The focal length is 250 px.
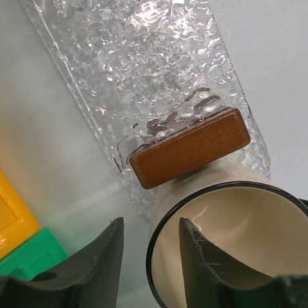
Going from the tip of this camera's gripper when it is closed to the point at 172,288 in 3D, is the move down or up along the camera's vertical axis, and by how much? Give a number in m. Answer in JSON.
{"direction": "down", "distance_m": 0.055}

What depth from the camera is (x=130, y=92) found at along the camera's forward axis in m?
0.195

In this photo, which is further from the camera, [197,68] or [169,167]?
[197,68]

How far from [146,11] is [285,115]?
0.134 metres

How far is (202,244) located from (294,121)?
0.157 m

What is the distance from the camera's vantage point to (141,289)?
0.260m

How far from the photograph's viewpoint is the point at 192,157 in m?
0.124

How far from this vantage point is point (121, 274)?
254 mm

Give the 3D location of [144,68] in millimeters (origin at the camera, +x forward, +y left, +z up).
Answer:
(189, 7, 64)

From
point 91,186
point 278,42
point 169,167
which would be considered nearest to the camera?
point 169,167

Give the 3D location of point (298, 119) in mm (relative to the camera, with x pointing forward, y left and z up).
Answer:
(202, -118, 28)

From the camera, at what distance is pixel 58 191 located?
0.226 m

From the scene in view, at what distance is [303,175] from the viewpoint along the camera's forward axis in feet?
0.713

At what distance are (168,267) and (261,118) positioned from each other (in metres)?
0.137

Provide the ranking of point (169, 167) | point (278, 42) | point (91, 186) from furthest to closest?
point (91, 186), point (278, 42), point (169, 167)

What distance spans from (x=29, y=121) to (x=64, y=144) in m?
0.034

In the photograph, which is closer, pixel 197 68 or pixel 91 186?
pixel 197 68

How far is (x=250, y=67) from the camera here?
0.626 feet

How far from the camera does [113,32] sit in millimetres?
182

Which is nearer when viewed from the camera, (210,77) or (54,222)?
(210,77)

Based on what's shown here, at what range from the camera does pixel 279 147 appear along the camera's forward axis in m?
0.210

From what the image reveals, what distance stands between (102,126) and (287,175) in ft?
0.542

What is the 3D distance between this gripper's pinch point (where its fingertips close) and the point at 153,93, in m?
0.078

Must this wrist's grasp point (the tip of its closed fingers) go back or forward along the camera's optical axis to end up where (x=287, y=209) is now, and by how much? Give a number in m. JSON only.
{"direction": "back", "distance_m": 0.018}

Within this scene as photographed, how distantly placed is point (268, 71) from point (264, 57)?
1.1 cm

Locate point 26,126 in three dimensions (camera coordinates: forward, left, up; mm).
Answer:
(208, 106, 23)

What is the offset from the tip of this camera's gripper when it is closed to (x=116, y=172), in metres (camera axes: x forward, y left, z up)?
(0.070, 0.033, 0.003)
